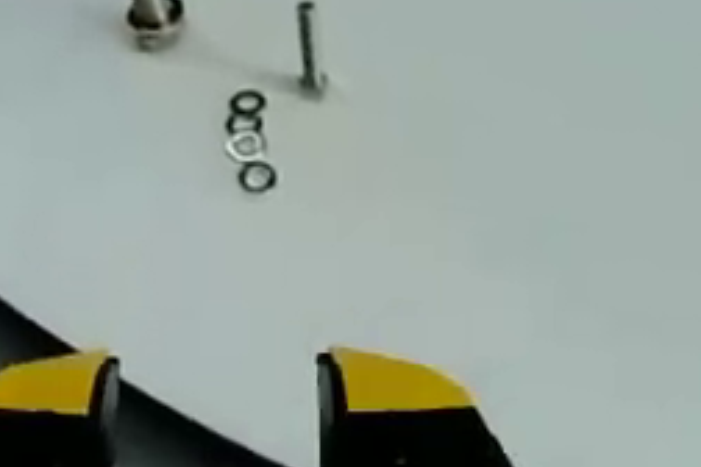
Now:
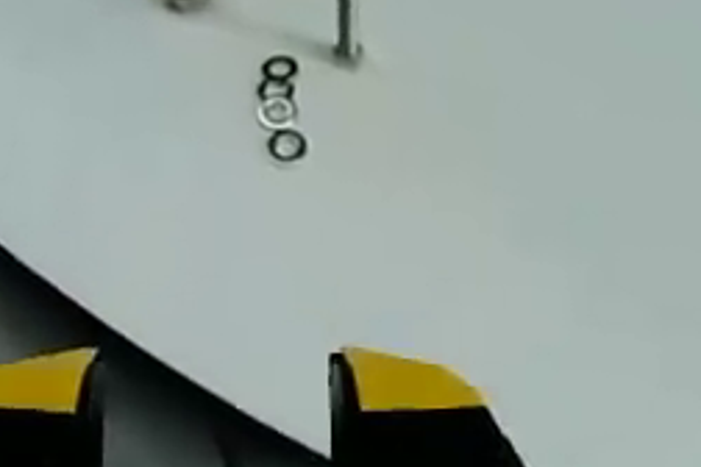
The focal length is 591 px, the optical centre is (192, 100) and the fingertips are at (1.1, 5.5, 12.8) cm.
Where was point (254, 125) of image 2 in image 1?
[223, 159]
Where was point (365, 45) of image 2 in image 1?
[330, 75]
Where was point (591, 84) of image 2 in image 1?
[556, 98]
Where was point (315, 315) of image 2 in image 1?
[292, 342]
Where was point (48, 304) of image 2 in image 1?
[35, 343]
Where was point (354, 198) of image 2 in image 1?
[324, 225]
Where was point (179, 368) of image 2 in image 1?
[166, 401]
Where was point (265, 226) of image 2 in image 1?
[238, 257]
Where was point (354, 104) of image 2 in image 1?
[322, 133]
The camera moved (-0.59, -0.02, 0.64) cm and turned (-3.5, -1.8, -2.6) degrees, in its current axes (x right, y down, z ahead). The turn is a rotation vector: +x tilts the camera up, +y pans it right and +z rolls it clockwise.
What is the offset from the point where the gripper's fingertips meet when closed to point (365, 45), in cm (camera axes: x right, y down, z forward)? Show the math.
In image 1: (330, 75)
Lens distortion: too large to triangulate
Estimated depth ≈ 30.5 cm
Right of the camera ≈ 9.3 cm
Down from the camera ≈ -2.9 cm
Offset = (right, down, depth) − fingertips = (9.3, -2.9, 30.5) − (1.1, 5.5, 12.8) = (8.2, -8.4, 17.7) cm
Between the fingers? no
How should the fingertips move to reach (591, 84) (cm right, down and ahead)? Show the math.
In image 1: (556, 98)
Lens distortion: too large to triangulate
Estimated depth ≈ 25.9 cm
Right of the camera ≈ 20.9 cm
Down from the camera ≈ -0.8 cm
Offset = (right, down, depth) − fingertips = (20.9, -0.8, 25.9) − (1.1, 5.5, 12.8) = (19.8, -6.3, 13.1) cm
Between the fingers? no
